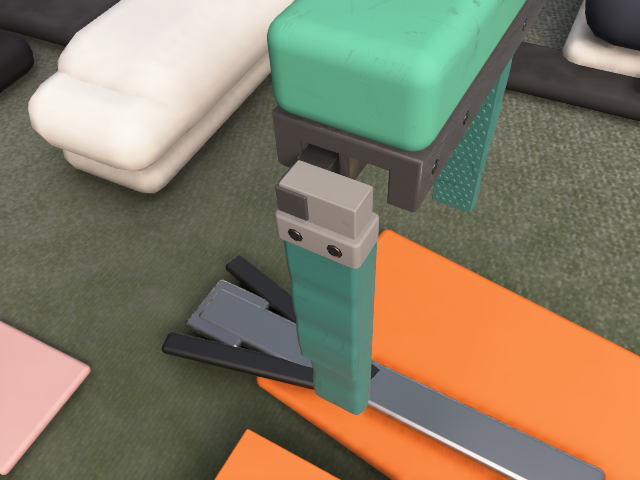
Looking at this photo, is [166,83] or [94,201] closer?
[166,83]

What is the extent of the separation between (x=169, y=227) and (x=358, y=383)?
1.138ft

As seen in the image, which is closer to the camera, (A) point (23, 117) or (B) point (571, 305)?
(B) point (571, 305)

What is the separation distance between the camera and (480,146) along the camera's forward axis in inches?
11.83

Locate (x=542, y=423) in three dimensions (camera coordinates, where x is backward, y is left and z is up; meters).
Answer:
(-0.395, -0.150, -0.124)

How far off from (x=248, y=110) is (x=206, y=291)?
24.3 centimetres

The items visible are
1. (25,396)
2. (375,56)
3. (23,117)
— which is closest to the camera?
(375,56)

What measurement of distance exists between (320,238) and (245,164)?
43.9 centimetres

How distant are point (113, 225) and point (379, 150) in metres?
0.44

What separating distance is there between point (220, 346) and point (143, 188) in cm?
19.6

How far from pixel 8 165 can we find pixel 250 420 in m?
0.39

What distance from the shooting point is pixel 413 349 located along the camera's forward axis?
435 millimetres

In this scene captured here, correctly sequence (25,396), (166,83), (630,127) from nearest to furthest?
(25,396) < (166,83) < (630,127)

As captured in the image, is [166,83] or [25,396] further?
[166,83]

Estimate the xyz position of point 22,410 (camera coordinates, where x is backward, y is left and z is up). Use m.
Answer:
(-0.421, 0.214, -0.123)

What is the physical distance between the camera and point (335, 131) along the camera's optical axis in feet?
0.52

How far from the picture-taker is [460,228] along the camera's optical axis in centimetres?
52.6

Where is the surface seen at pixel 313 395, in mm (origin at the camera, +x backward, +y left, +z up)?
(-414, 5, -110)

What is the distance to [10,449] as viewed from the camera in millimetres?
403

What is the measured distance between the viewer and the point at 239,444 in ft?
1.19

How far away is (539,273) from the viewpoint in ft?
1.61

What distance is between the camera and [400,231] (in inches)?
20.72

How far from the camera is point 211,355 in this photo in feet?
1.40
